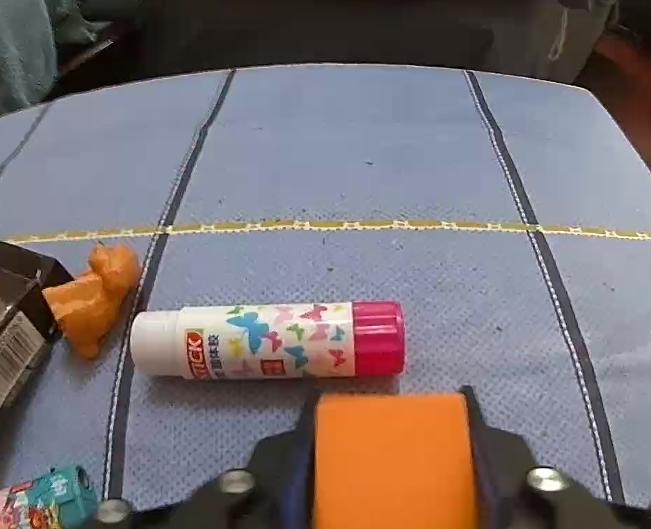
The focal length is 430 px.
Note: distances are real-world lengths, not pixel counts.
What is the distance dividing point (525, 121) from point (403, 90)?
0.077 meters

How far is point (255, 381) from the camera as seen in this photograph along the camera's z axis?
0.447 ft

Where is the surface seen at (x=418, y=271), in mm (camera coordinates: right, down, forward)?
(35, 3, 160)

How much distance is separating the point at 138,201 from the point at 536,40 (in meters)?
0.378

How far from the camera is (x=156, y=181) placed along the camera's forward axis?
203 mm

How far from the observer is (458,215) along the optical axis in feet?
0.584

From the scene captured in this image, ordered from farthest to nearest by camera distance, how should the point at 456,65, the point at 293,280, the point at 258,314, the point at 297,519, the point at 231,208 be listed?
1. the point at 456,65
2. the point at 231,208
3. the point at 293,280
4. the point at 258,314
5. the point at 297,519

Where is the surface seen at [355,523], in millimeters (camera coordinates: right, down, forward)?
(5, 54, 79)

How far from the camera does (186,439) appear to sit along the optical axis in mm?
124

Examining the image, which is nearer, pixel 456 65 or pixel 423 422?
pixel 423 422

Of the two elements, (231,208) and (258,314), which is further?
(231,208)

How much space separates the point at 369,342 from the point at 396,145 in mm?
124

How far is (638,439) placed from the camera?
0.109 meters

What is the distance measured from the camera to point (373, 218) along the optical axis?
0.178m

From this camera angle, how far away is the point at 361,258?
0.541 ft

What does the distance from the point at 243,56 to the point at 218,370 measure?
46.8 centimetres

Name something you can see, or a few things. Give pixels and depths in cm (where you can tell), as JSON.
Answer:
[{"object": "orange toy dog", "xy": [93, 296], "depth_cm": 13.8}, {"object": "orange block", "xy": [394, 468], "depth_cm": 8.5}, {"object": "blue tablecloth", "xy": [364, 163], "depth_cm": 20.2}, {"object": "small colourful wrapper", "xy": [21, 511]}, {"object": "glue stick", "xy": [267, 341], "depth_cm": 12.1}]

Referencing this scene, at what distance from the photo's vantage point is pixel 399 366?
122mm
